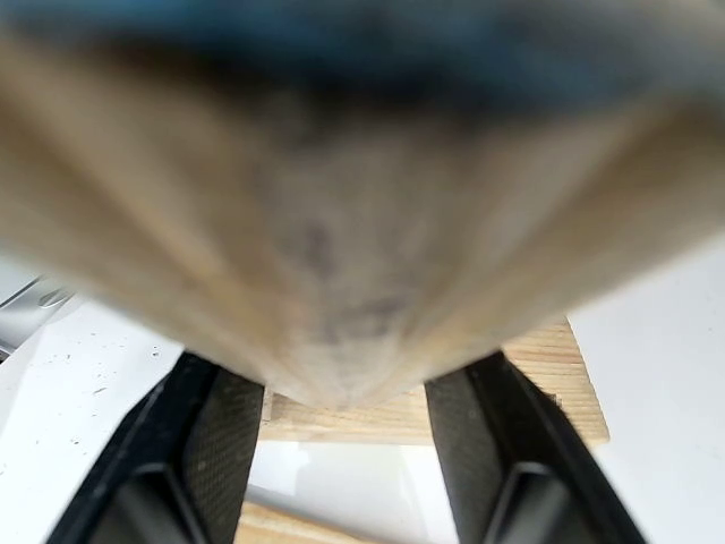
[request] Which one's nearer, the leg at (339,227) or the point at (252,398)? Answer in a sentence.
[reply] The nearer to the camera, of the leg at (339,227) and the point at (252,398), is the leg at (339,227).
[request] Which one's nearer, the point at (326,465) or the point at (238,269)? Answer in a sentence.
[reply] The nearer to the camera, of the point at (326,465) and the point at (238,269), is the point at (238,269).
[request] distance from camera to the point at (530,90)? Answer in a sentence.
[reply] The range from the camera to the point at (530,90) is 36 mm.
[request] the depth at the point at (73,239)? Answer in a sentence.
[reply] The distance from the camera to the point at (73,239) is 45 mm.
[request] Estimate the distance that separates the leg at (339,227) and the point at (415,263). Answer in a sentence.
[reply] The actual distance between the leg at (339,227) and the point at (415,263) is close to 10 mm.
